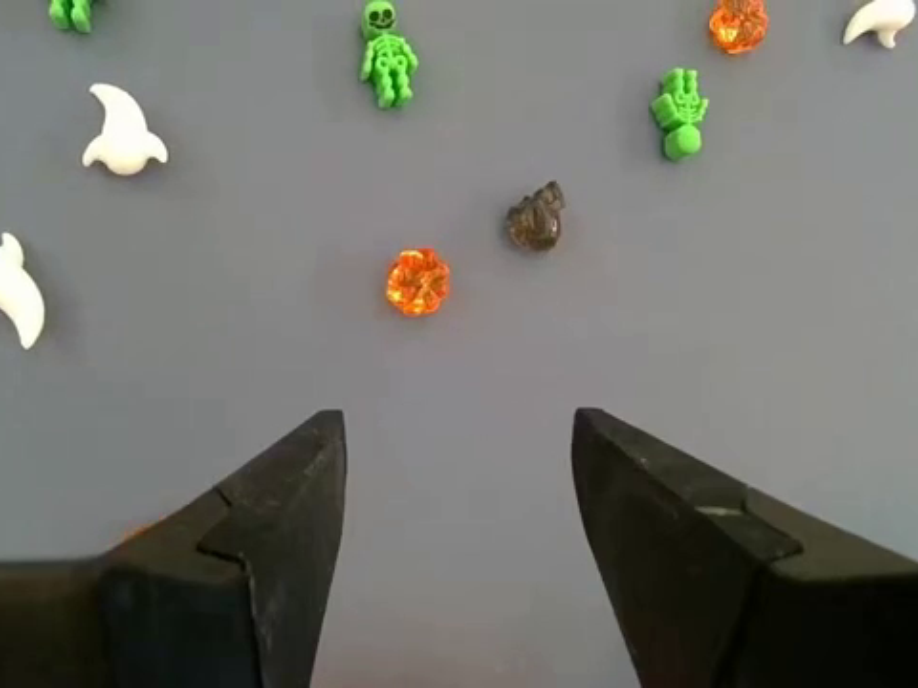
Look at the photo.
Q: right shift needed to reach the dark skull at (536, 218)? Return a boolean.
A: true
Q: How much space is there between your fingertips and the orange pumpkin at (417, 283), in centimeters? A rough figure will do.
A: 11
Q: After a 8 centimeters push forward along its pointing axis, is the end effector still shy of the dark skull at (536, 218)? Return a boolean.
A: true
